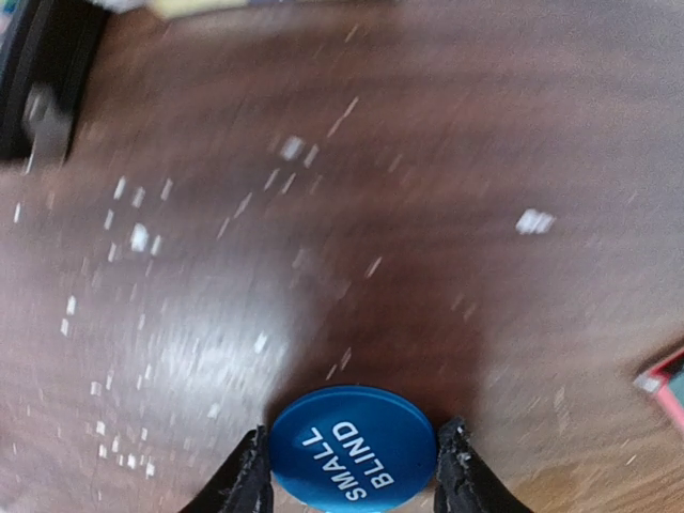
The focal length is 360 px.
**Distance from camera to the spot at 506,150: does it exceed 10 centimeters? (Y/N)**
N

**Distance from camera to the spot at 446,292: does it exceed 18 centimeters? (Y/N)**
N

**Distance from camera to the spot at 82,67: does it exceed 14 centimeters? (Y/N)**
N

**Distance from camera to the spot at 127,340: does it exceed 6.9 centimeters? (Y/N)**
Y

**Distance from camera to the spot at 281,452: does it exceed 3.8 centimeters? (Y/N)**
Y

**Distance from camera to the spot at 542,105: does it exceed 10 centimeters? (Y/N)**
N

